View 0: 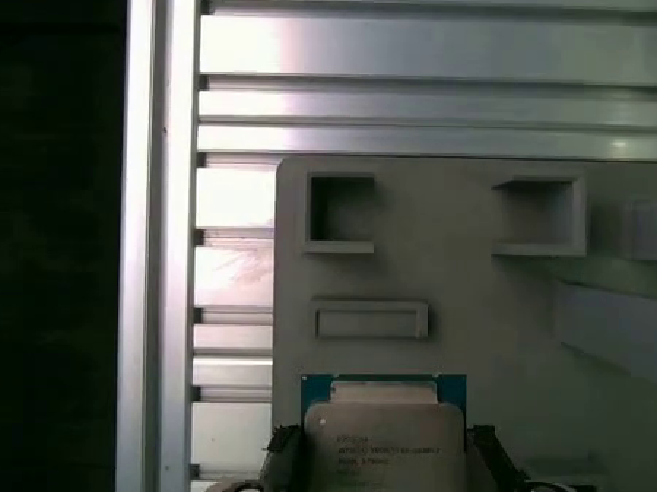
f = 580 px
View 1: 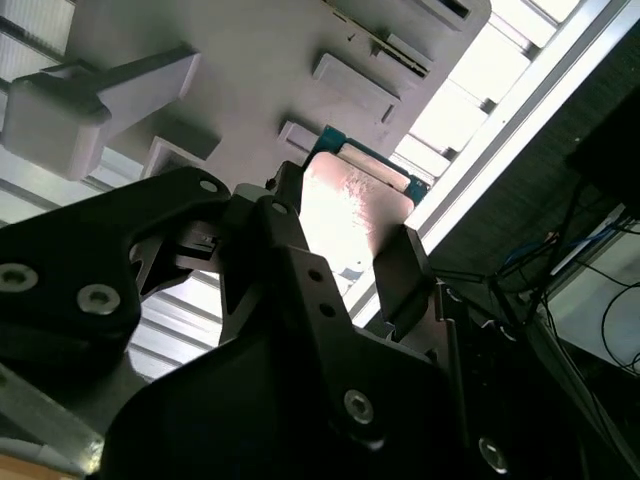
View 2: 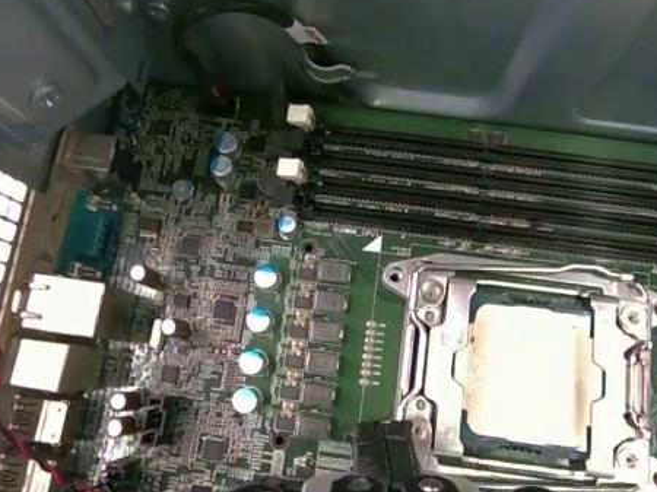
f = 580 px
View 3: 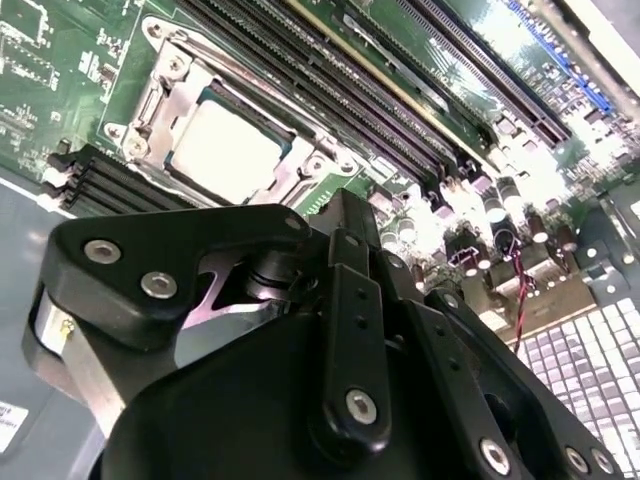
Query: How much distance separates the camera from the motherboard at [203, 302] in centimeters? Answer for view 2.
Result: 20.9
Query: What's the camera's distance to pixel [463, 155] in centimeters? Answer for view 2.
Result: 21.5
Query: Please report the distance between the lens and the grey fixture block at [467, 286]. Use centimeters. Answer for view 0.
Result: 29.0
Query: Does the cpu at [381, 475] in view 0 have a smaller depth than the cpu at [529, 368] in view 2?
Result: yes
